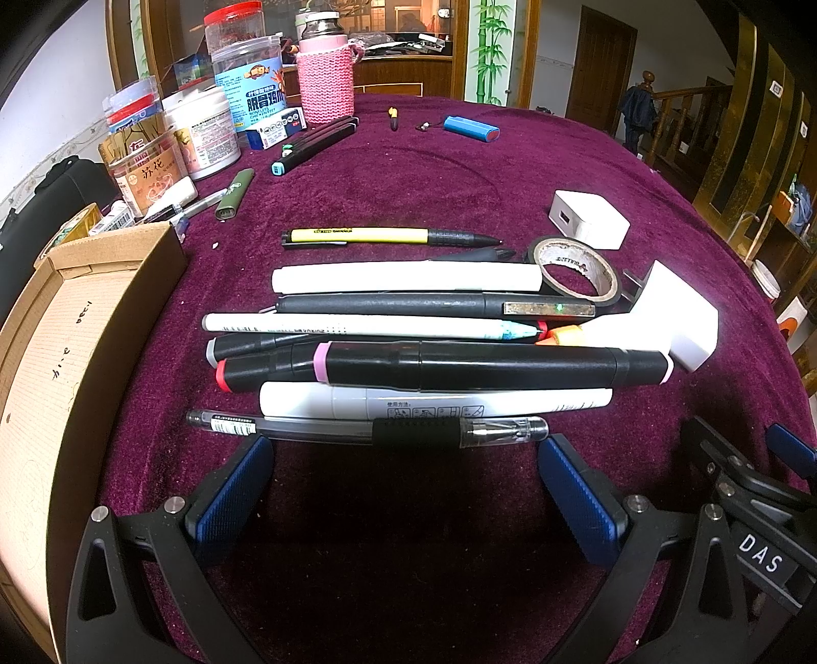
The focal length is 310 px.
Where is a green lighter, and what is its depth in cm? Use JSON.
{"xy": [235, 193], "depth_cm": 22.3}
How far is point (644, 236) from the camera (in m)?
0.21
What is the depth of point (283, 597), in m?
0.08
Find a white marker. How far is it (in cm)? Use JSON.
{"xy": [434, 401], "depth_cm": 10.7}
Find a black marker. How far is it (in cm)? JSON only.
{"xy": [459, 365], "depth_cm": 10.0}
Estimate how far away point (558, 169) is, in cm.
27.7
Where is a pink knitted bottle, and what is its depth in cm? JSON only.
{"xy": [327, 82], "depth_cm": 30.8}
